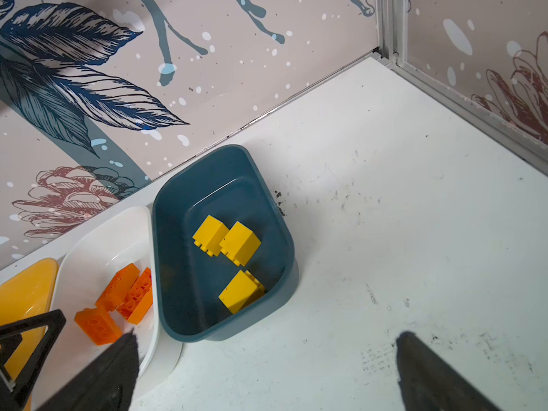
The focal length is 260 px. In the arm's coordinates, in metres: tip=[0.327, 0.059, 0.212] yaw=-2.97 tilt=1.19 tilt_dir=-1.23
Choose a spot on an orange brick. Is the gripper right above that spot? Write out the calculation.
Orange brick: pixel (113, 295)
Where the gripper would land: (351, 391)
Gap right in the picture ≈ -0.280 m
Gap up in the picture ≈ 0.104 m
Picture right, in the arm's axes = (cos(yaw), sin(yaw)) = (cos(-2.97), sin(-2.97)) = (-0.985, -0.171)
Picture up, in the arm's axes = (-sin(yaw), cos(yaw)) = (0.171, -0.985)
Move = gap right × picture right + gap up × picture up = -0.280 × (-0.985, -0.171) + 0.104 × (0.171, -0.985) = (0.294, -0.055) m
New position = tip + move = (0.327, 0.059) + (0.294, -0.055) = (0.621, 0.004) m
Distance to move = √(0.294² + (-0.055)²) = 0.299 m
Lined up (within 0.02 m)? 0.299 ≥ 0.02, so no
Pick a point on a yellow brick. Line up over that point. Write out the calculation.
Yellow brick: pixel (211, 233)
Where the gripper would land: (351, 391)
Gap right in the picture ≈ -0.148 m
Gap up in the picture ≈ 0.171 m
Picture right, in the arm's axes = (cos(yaw), sin(yaw)) = (cos(-2.97), sin(-2.97)) = (-0.985, -0.171)
Picture up, in the arm's axes = (-sin(yaw), cos(yaw)) = (0.171, -0.985)
Move = gap right × picture right + gap up × picture up = -0.148 × (-0.985, -0.171) + 0.171 × (0.171, -0.985) = (0.175, -0.143) m
New position = tip + move = (0.327, 0.059) + (0.175, -0.143) = (0.502, -0.084) m
Distance to move = √(0.175² + (-0.143)²) = 0.226 m
Lined up already (within 0.02 m)? 0.226 ≥ 0.02, so no
